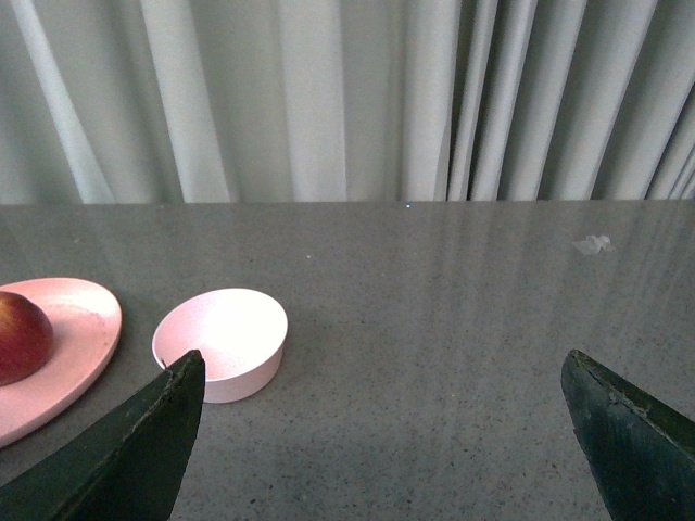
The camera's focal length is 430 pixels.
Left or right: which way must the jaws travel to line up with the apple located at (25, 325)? left
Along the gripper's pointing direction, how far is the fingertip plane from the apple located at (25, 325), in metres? 0.227
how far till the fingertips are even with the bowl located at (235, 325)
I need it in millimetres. 274
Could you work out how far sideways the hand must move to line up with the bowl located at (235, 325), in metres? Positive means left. 0.124
